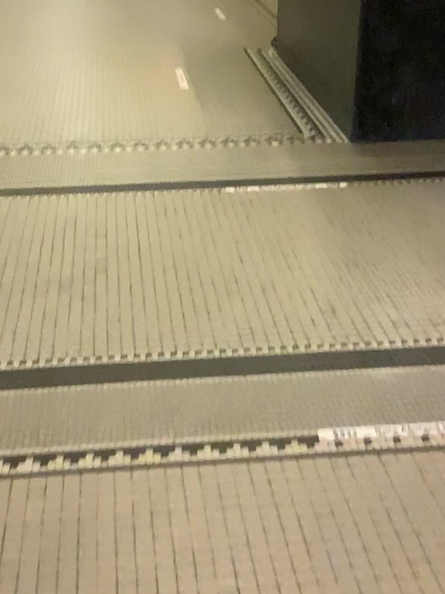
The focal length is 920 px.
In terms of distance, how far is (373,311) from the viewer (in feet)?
10.7

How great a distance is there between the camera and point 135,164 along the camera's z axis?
4571 millimetres

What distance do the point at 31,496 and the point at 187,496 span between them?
0.39m

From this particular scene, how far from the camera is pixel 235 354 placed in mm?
2977

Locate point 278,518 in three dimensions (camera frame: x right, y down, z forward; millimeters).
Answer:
(134, 535, 2297)

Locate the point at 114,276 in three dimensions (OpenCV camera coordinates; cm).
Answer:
(-41, -8, 348)

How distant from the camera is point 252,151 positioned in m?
4.70

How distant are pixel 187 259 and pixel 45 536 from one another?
160 centimetres

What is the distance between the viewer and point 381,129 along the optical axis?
492 centimetres

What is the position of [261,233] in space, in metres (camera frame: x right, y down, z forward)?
(0.16, -0.27, 3.86)

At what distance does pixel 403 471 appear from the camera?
246cm

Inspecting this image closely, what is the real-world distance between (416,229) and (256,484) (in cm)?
185

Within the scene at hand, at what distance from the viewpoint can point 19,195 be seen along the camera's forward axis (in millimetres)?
4210

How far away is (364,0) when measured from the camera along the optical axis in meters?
4.71

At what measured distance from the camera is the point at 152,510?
91.4 inches
